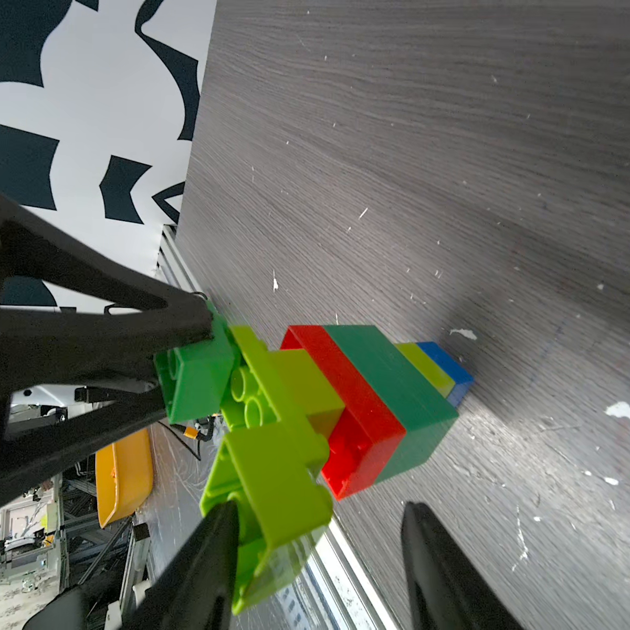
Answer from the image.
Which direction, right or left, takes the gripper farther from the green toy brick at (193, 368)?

right

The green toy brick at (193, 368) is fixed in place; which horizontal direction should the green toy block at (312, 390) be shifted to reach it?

left

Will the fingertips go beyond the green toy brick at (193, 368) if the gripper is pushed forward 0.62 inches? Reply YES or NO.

NO

